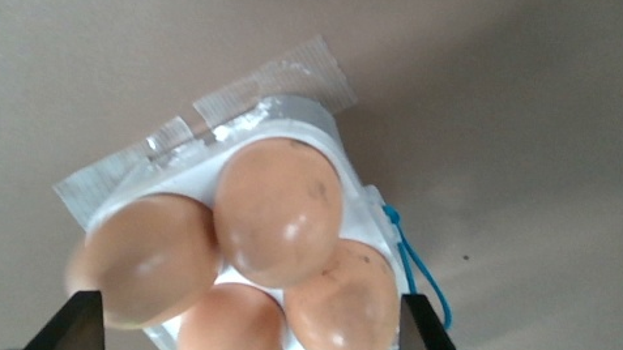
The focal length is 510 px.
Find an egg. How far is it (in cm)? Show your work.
Position in the image: (150, 259)
Edges: (109, 218), (189, 307)
Apparent span = √((189 − 109)² + (307 − 218)²) = 120 px
Actual span ≈ 3.9 cm
Distance = focal length × actual span / apparent span = 510 × 3.9 / 120 = 16.6 cm
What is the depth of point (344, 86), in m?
0.195
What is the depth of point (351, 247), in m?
0.183
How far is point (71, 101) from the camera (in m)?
0.203
